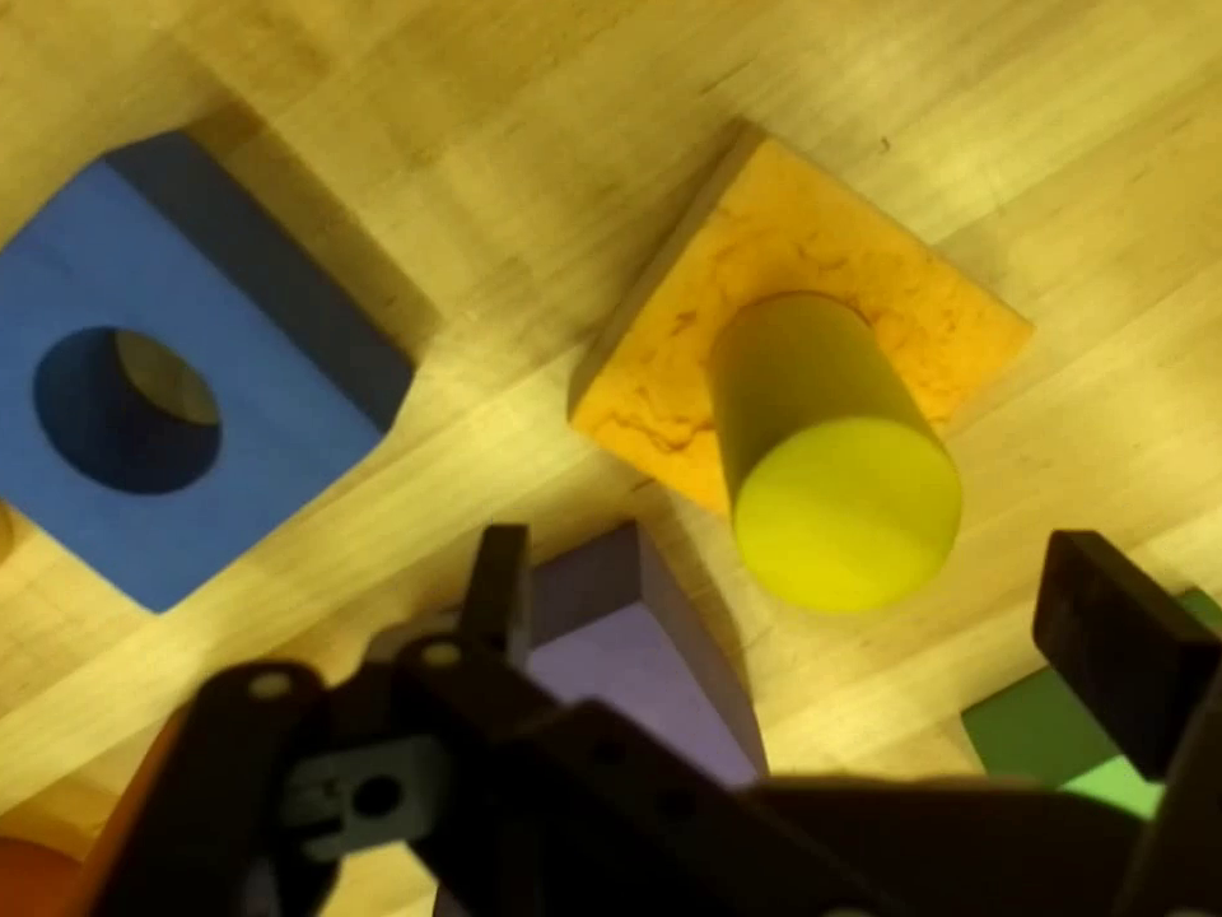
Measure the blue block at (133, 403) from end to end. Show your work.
Actual size ≈ 8.2 cm
Opposite edges: (24, 515), (293, 240)
Apparent size = √((293 - 24)² + (515 - 240)²) = 385 px
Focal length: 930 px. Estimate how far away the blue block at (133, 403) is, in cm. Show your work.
Depth = focal length · actual size / apparent size = 930 · 8.2 / 385 = 19.8 cm
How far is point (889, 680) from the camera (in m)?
0.270
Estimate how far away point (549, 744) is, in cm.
9.0
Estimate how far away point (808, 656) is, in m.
0.266
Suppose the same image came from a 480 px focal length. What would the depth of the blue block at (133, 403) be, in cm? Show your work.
Depth = focal length · actual size / apparent size = 480 · 8.2 / 385 = 10.2 cm
